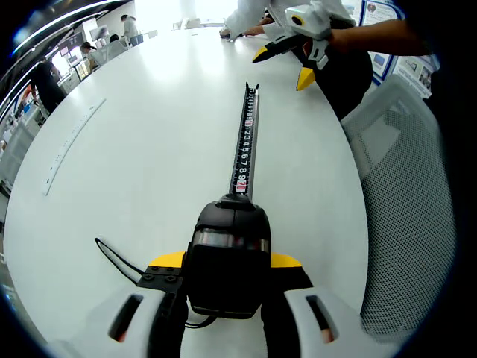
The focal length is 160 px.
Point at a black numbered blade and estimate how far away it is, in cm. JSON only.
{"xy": [242, 173], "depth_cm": 17.5}
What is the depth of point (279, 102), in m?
0.261
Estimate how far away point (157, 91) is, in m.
0.276
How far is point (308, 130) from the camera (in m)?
0.228
